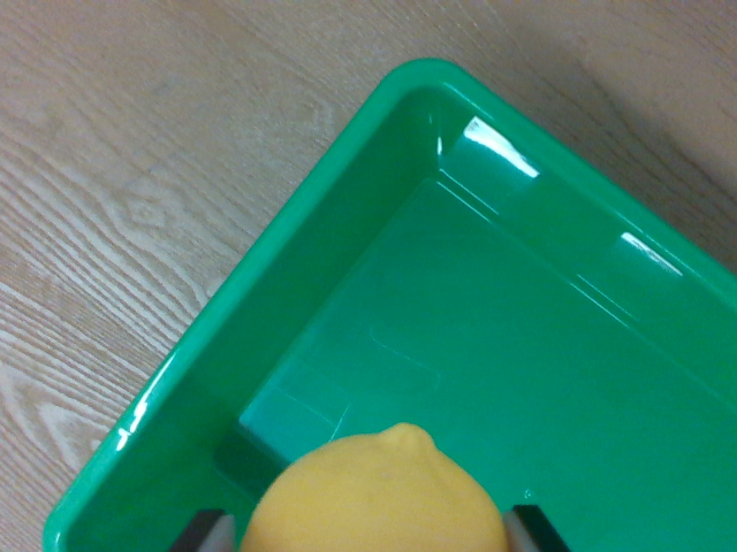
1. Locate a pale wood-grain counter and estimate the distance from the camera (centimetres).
(139, 173), 44.6 centimeters
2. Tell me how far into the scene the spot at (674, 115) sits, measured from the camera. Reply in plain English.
The spot at (674, 115) sits about 41.9 centimeters away.
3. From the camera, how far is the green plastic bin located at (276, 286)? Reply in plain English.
I'd say 33.6 centimeters.
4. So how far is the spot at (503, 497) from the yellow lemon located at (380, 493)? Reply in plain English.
My estimate is 33.9 centimeters.
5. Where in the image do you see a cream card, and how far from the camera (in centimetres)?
No cream card in view, so I can't say.
